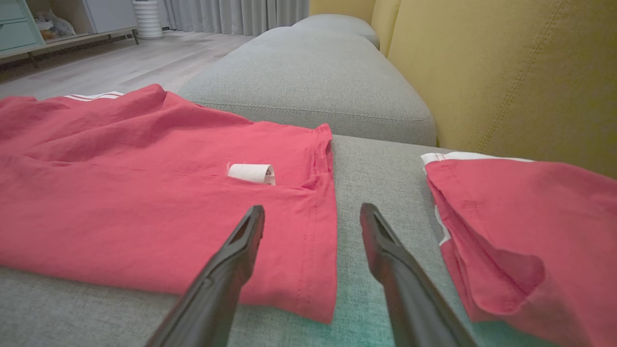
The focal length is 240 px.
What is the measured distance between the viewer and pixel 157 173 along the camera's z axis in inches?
6.45

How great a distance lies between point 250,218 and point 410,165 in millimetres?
196

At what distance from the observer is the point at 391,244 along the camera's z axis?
83mm

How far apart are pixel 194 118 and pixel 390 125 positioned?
13.21 inches

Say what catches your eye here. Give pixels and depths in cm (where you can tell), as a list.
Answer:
- mustard-yellow upholstered backrest (506, 73): 34.3 cm
- teal drawer cabinet (17, 29)
- pale wood-plank floor (121, 62): 179.1 cm
- white ribbed cylinder (147, 19): 243.7 cm

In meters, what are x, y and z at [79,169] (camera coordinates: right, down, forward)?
(-0.158, -0.016, 0.158)

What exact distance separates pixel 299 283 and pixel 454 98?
51.3 cm

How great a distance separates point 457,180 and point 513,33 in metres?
0.332

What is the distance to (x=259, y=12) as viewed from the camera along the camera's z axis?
9.618 ft

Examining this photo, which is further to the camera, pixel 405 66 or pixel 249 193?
pixel 405 66

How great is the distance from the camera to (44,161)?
16.6 cm

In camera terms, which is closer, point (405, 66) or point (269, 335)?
point (269, 335)

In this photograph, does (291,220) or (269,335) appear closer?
(269,335)

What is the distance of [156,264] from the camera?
0.378 feet

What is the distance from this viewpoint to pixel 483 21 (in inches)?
15.51

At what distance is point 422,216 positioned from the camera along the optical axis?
0.176 metres

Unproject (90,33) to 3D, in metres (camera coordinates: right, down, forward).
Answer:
(-1.829, -1.339, 1.882)

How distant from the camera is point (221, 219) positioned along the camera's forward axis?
0.139 meters
